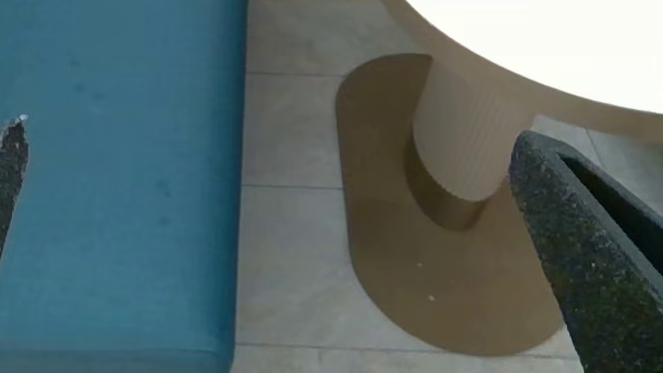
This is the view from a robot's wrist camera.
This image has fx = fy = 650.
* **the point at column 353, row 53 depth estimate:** 54.9 inches.
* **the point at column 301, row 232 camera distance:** 43.1 inches.
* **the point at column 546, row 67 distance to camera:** 15.2 inches.
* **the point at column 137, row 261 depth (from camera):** 22.8 inches.
